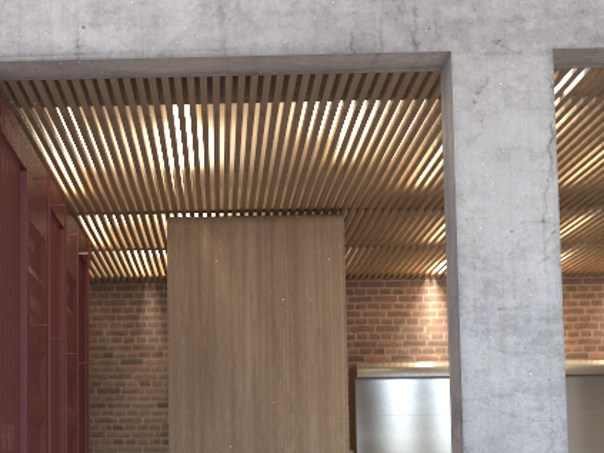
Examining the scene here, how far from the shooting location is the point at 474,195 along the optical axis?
21.9 feet

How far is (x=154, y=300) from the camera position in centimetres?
1435

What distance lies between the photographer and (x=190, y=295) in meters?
10.4

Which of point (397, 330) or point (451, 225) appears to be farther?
point (397, 330)

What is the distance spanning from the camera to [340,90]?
7410mm

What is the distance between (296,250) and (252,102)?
3115mm

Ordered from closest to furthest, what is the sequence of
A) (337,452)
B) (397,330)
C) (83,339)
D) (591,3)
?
(591,3), (337,452), (83,339), (397,330)

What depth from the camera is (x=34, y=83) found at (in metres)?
7.04

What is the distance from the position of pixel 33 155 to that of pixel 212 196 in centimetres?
283

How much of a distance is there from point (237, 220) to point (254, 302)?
0.70 meters

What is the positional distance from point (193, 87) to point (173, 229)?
3379 millimetres

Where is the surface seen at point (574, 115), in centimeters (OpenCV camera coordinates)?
(167, -67, 811)

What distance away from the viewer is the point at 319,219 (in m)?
10.6

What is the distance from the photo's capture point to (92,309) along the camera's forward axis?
14.3 metres

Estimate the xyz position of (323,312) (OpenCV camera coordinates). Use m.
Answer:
(0.17, 0.71, 10.44)

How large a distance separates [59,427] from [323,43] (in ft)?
13.2

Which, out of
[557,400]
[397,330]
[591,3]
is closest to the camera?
[557,400]

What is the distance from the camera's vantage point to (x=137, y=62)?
22.2 feet

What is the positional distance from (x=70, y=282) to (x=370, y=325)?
5201 mm

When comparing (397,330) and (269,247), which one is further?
(397,330)

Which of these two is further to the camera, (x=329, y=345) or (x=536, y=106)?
(x=329, y=345)

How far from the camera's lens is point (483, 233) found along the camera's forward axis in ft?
21.7

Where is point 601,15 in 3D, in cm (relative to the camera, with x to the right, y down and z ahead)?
(155, -108, 689)
